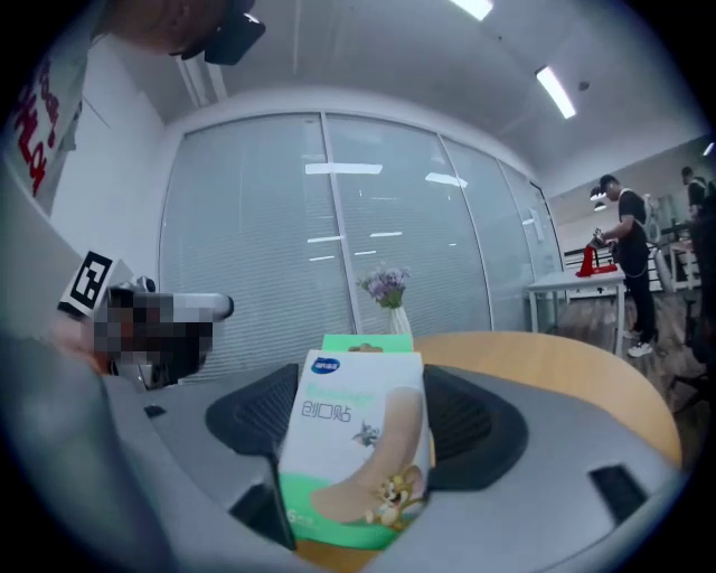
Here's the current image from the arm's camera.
> What depth does the camera see the white vase located at column 402, row 321 at? Give it in metres.
Around 0.500m.
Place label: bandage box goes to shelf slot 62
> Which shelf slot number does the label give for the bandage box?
Slot 62
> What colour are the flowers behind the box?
Purple
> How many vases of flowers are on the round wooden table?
There is one vase of flowers on the table.
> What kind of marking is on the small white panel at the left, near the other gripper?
A black-and-white square fiducial marker
> how far the spot at pixel column 282, row 279 from the white vase located at column 402, row 321
Give it in metres.
Around 0.625m.
